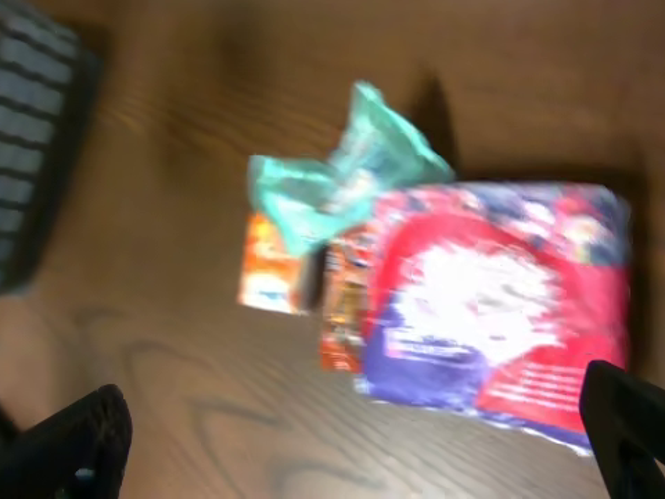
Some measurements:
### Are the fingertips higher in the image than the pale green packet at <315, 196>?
no

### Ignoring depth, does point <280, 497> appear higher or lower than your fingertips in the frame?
lower

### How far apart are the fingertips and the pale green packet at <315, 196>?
20.7 centimeters

